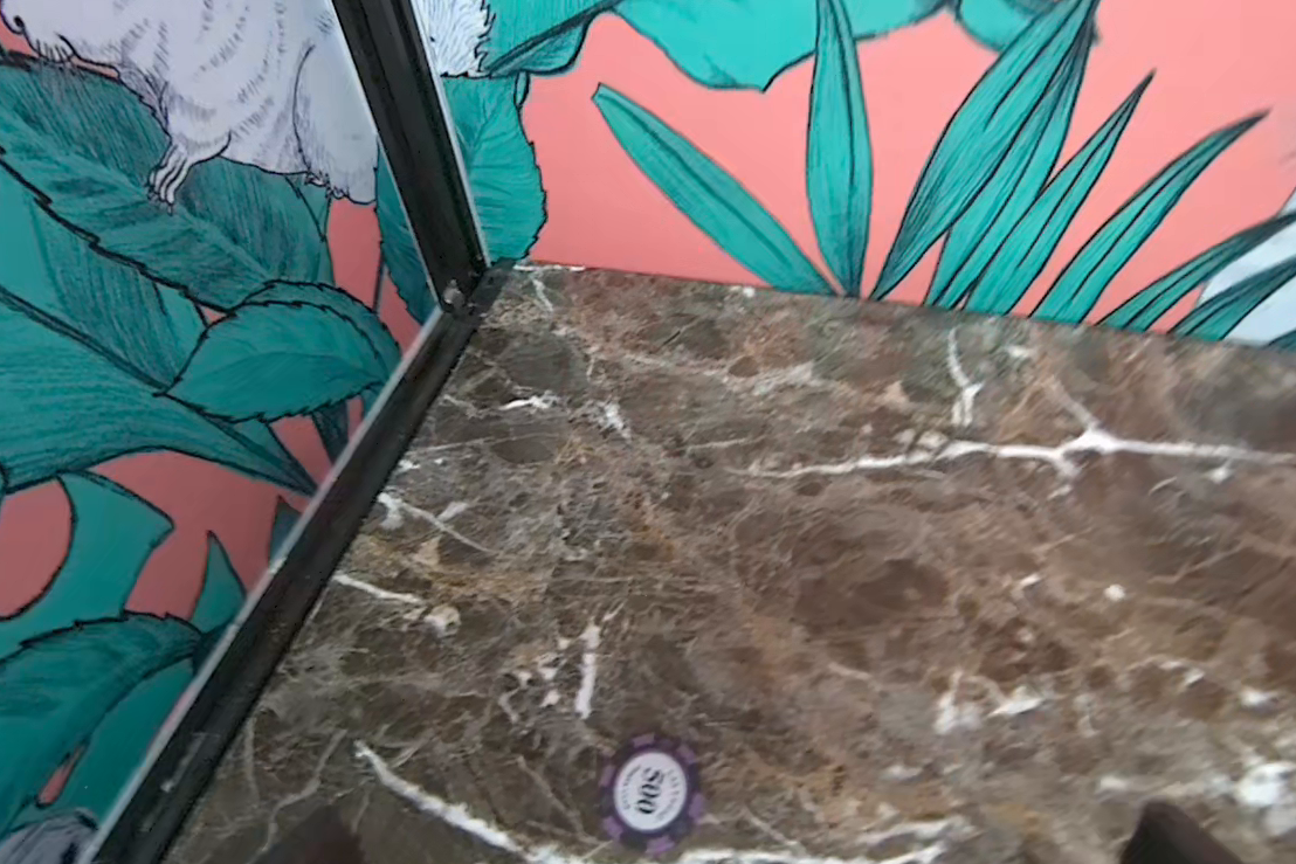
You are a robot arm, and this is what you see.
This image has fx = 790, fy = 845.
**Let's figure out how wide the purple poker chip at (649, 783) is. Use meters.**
Looks like 0.038 meters.

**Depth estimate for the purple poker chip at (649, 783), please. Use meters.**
0.301 meters from the camera.

